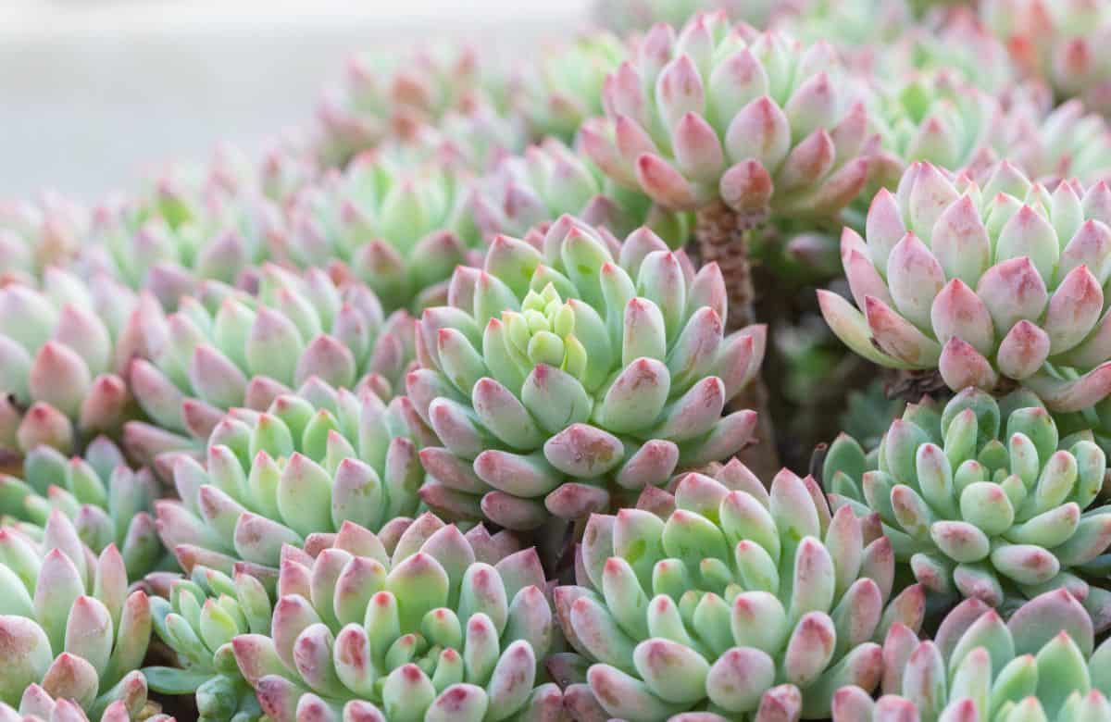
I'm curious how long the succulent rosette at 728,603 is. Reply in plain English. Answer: 6.8 centimetres.
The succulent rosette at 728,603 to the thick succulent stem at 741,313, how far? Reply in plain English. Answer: Roughly 11.5 centimetres.
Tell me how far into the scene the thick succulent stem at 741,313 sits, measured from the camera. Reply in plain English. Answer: About 47.2 centimetres.
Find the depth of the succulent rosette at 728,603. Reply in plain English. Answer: Approximately 37.3 centimetres.
